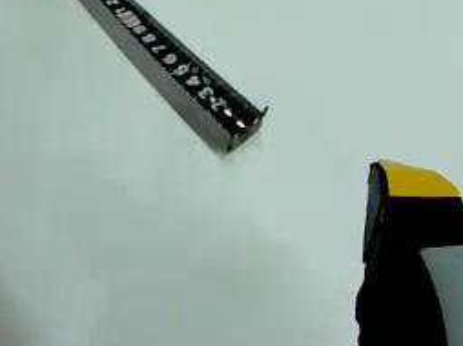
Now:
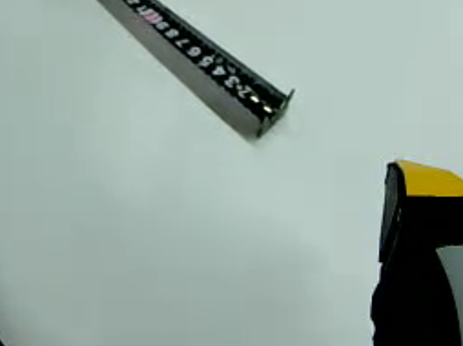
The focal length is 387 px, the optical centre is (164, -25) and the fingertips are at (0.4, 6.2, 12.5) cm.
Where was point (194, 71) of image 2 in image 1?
[167, 80]
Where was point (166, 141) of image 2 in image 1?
[136, 150]
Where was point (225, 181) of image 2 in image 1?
[199, 191]
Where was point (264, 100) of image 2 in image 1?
[237, 115]
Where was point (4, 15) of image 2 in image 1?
out of view
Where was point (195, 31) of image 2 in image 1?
[173, 38]
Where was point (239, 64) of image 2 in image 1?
[215, 75]
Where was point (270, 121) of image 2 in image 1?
[242, 137]
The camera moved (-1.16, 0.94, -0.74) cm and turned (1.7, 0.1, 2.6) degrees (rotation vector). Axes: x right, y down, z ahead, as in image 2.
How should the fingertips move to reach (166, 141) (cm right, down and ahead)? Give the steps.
Same point in image 1: (136, 150)
Lens distortion: too large to triangulate
Depth by eye ~ 18.8 cm
Right of the camera ~ 0.1 cm
Down from the camera ~ 8.6 cm
Offset = (right, down, depth) - fingertips = (0.1, 8.6, 18.8) - (0.4, 6.2, 12.5) = (-0.3, 2.4, 6.3) cm
Would the fingertips close on that exact spot? no
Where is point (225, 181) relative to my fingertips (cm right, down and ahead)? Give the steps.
Same point in image 1: (199, 191)
Lens distortion: too large to triangulate
Depth by eye ~ 16.9 cm
Right of the camera ~ 3.0 cm
Down from the camera ~ 10.1 cm
Offset = (right, down, depth) - fingertips = (3.0, 10.1, 16.9) - (0.4, 6.2, 12.5) = (2.6, 3.9, 4.4) cm
Would the fingertips close on that exact spot? no
